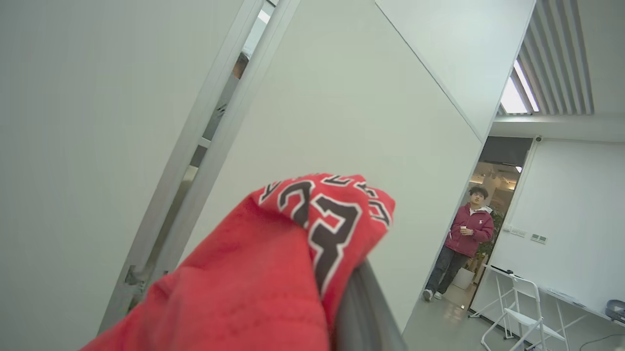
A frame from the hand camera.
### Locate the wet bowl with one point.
Not in frame.

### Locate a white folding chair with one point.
(517, 312)

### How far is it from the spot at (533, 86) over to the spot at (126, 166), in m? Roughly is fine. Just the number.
3.73

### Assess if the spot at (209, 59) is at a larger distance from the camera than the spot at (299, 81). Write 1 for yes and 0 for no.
0

